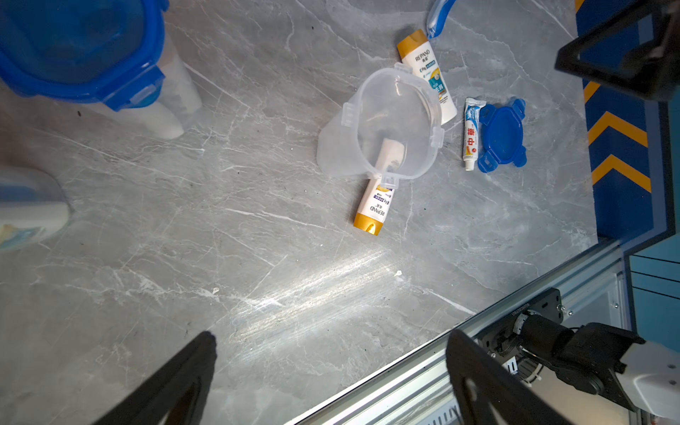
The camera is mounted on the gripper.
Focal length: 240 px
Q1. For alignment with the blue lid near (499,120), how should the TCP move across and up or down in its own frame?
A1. right by 26.7 cm, then up by 3.5 cm

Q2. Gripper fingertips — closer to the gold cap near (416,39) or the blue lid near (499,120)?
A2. the gold cap

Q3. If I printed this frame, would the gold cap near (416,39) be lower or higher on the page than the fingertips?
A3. higher

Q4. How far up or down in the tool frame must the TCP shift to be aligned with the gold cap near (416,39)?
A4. up by 13.4 cm

